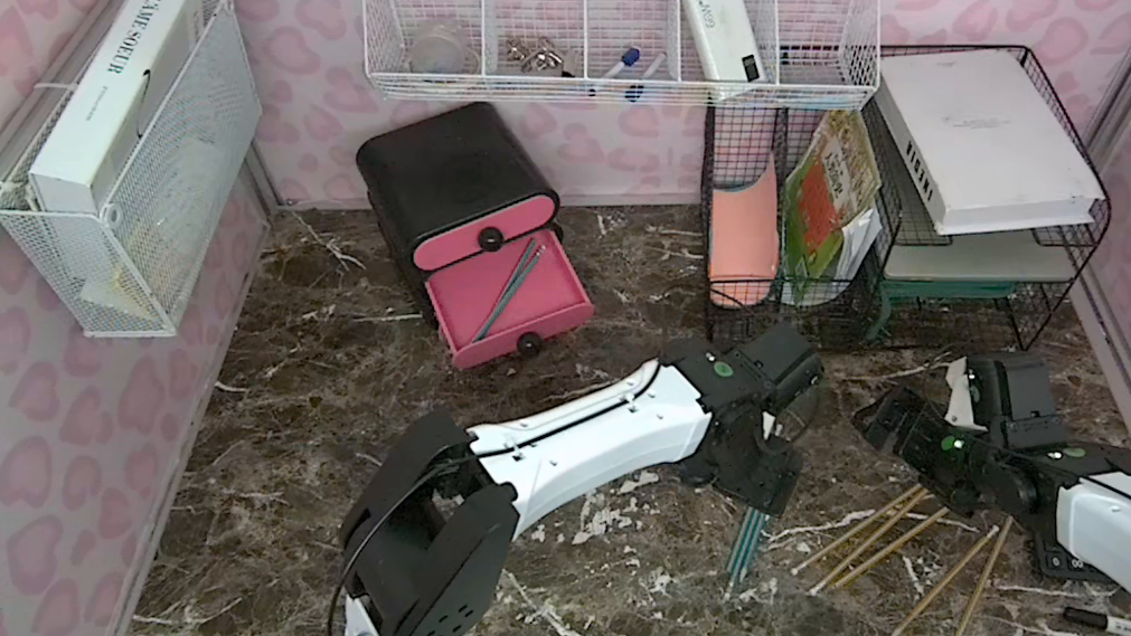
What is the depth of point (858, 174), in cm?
98.4
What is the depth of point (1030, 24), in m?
1.060
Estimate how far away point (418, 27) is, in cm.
99.7
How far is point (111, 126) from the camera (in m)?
0.692
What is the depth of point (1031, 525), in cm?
65.0
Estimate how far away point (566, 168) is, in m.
1.235
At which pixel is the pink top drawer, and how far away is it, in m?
(536, 212), 1.003 m
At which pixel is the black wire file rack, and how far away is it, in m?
(802, 214), 1.119 m
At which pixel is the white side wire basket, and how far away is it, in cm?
(134, 268), 74.1 cm
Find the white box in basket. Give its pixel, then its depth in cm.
(717, 5), 92.7 cm
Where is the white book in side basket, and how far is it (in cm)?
(82, 164), 66.8 cm
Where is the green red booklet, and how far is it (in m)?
(833, 202), 1.037 m
